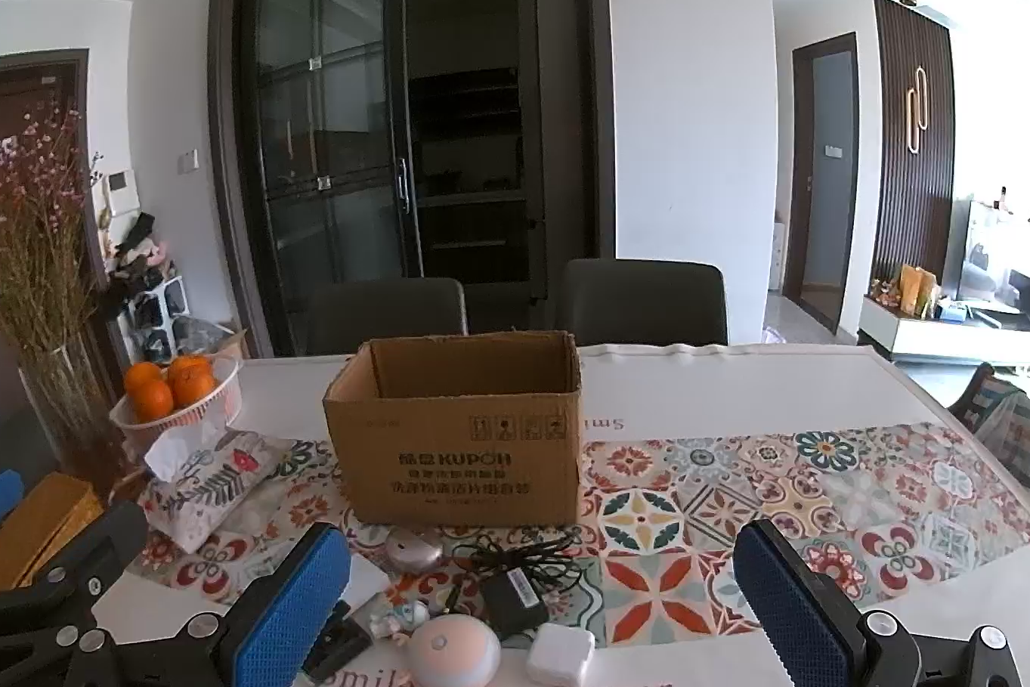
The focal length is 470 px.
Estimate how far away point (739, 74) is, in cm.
122.7
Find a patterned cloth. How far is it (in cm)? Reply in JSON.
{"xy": [892, 510], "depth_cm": 41.7}
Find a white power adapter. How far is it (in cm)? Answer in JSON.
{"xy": [560, 653], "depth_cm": 30.1}
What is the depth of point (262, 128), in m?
1.43
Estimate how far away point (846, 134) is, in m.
2.54
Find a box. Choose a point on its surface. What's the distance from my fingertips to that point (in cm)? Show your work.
Where the fingertips would meet: pixel (543, 519), depth ≈ 12.9 cm
Box: pixel (455, 428), depth ≈ 39.3 cm
Ahead = object depth − fingertip depth = 39.3 − 12.9 = 26.4 cm
Right of the fingertips ≈ -7.3 cm
Down from the fingertips ≈ -0.4 cm
Total distance = √(ahead² + right² + down²) = √(26.4² + (-7.3)² + (-0.4)²) = 27.4 cm
